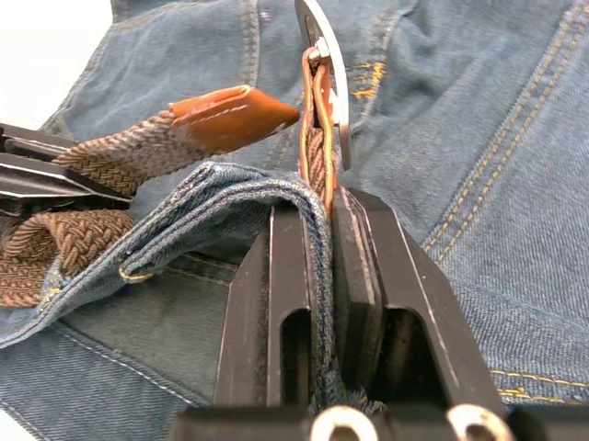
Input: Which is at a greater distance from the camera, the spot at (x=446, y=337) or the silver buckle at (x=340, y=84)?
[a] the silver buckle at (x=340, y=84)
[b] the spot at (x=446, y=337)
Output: a
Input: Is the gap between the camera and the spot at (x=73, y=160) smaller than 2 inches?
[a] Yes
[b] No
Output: b
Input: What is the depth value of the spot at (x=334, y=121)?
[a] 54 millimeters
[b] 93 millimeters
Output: b
